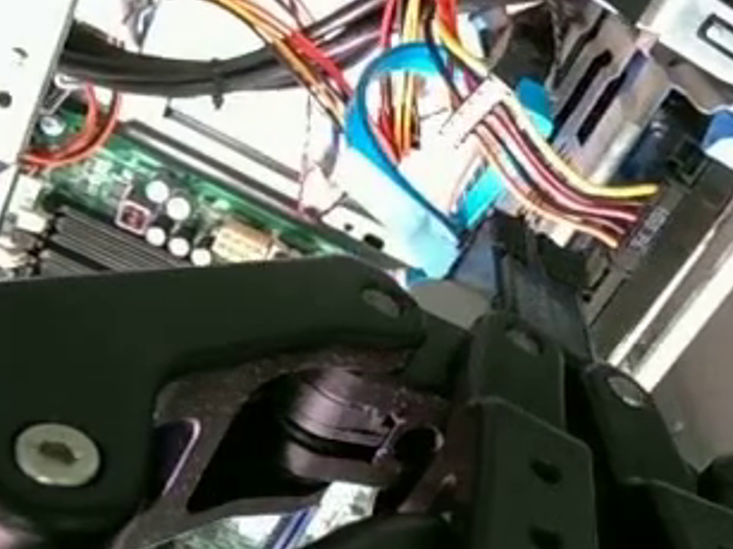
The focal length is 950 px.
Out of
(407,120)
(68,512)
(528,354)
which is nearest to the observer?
(68,512)

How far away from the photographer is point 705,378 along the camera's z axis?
0.329 m

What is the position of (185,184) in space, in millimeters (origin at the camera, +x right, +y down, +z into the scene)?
(-68, -34, 372)

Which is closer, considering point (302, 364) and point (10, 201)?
point (302, 364)

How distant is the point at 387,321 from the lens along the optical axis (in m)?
0.110

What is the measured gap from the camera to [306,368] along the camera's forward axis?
0.343 ft

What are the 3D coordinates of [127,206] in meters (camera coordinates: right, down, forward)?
(-0.089, -0.025, 0.370)

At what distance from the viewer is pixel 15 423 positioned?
0.238ft

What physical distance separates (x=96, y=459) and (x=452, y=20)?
158mm

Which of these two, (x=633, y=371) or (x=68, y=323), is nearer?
(x=68, y=323)

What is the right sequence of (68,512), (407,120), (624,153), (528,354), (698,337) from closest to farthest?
(68,512) → (528,354) → (624,153) → (407,120) → (698,337)

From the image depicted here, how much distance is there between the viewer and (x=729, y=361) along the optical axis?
12.56 inches

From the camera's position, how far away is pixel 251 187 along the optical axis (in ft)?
1.237

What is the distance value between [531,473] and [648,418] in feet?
0.129

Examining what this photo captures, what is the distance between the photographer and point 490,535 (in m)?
0.078

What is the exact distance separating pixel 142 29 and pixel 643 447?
23.6 cm

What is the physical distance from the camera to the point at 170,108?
0.369 metres

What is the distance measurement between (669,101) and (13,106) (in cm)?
14.3

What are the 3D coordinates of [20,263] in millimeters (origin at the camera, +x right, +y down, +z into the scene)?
(-130, -3, 373)

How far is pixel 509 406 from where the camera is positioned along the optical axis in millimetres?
98

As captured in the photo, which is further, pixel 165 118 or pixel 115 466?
pixel 165 118

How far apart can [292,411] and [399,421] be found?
0.52 inches

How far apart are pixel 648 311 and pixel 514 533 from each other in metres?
0.161
